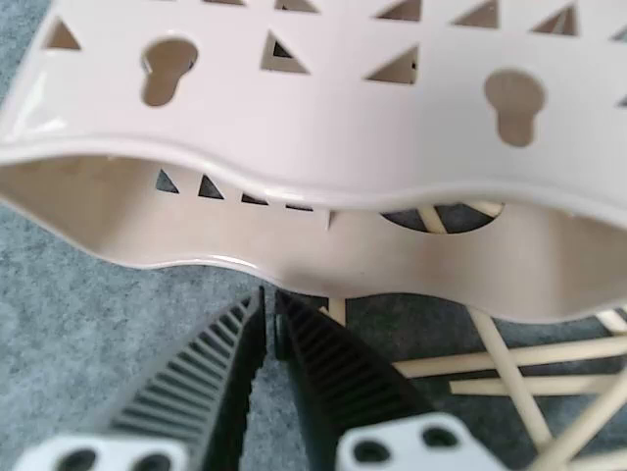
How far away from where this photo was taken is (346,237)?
0.480 ft

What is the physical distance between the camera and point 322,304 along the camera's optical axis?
0.145 metres

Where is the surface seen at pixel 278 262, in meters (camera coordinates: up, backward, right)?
(-0.005, -0.145, -0.011)

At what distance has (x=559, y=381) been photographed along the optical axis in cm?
13.4

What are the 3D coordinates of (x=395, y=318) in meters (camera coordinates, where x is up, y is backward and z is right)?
(-0.023, -0.143, 0.027)

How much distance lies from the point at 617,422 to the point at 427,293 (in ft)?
0.228

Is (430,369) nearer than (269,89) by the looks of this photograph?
No

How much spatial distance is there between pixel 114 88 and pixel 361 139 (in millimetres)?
42

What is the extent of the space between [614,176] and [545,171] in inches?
0.40

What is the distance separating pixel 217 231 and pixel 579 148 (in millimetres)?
108

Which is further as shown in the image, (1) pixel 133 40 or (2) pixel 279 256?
(2) pixel 279 256

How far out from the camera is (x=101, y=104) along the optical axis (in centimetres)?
7.3

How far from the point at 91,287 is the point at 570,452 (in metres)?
0.151

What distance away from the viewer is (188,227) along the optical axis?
0.148 m

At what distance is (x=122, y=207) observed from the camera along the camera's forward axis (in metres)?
0.140

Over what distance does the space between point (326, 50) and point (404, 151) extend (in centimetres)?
2.2

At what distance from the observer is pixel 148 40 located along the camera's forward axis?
0.251 feet

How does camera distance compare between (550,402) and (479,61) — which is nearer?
(479,61)

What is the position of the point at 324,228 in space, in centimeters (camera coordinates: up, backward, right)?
(0.6, -14.7, 0.4)

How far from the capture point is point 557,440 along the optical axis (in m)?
0.120

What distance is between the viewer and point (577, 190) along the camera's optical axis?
0.066 m
